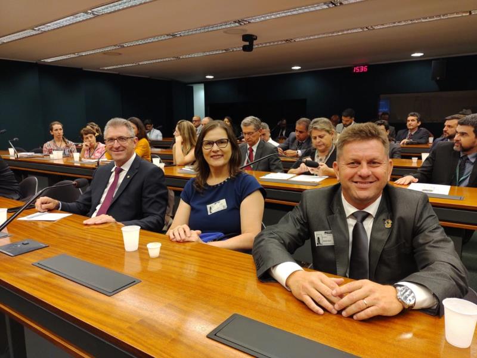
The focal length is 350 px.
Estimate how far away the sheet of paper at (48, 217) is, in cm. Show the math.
Endpoints: (17, 219), (71, 214)
Physical span ~ 33.0 cm
Span in the image = sqrt((71 - 17)**2 + (219 - 214)**2) = 54 px
Distance = focal length * physical span / span in the image = 350 * 33.0 / 54 = 213.9 cm
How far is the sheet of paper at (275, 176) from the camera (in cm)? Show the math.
Endpoints: (260, 178), (296, 175)
Physical span ~ 36.3 cm
Span in the image = sqrt((296 - 260)**2 + (178 - 175)**2) = 36 px
Distance = focal length * physical span / span in the image = 350 * 36.3 / 36 = 352.9 cm
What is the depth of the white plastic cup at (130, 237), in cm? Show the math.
Endpoints: (130, 225), (130, 251)
Physical span ~ 11.4 cm
Span in the image = 251 - 225 = 26 px
Distance = focal length * physical span / span in the image = 350 * 11.4 / 26 = 153.5 cm
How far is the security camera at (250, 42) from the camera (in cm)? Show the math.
Endpoints: (249, 33), (249, 52)
Physical span ~ 33.0 cm
Span in the image = 52 - 33 = 19 px
Distance = focal length * physical span / span in the image = 350 * 33.0 / 19 = 607.9 cm
